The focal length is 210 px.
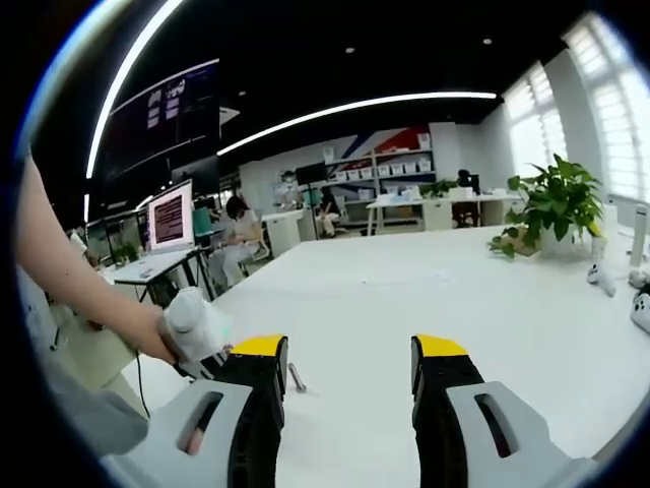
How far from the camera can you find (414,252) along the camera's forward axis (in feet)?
2.702

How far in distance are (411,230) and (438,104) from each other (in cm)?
344.4

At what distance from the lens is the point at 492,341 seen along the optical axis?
285 mm

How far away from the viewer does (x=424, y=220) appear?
2982 mm

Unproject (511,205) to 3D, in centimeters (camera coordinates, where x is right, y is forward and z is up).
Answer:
(243.2, 237.6, 53.2)

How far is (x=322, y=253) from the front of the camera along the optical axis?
102.0 centimetres

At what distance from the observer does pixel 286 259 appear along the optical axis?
0.992 meters

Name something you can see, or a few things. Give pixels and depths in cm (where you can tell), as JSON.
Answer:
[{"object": "thin stud", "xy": [295, 378], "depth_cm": 26.3}, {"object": "potted plant", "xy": [548, 208]}]

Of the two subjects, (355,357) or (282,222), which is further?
(282,222)

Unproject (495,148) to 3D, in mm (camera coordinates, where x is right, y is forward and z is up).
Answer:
(3559, 3751, 2194)

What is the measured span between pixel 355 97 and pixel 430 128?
226.6cm

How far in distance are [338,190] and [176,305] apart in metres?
5.916

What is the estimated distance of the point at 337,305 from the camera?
52.6 cm

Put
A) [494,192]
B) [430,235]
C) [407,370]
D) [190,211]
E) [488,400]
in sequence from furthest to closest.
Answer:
1. [494,192]
2. [430,235]
3. [190,211]
4. [407,370]
5. [488,400]

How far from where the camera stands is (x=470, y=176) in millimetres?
3164

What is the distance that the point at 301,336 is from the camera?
0.417 m

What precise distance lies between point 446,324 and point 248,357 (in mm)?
398
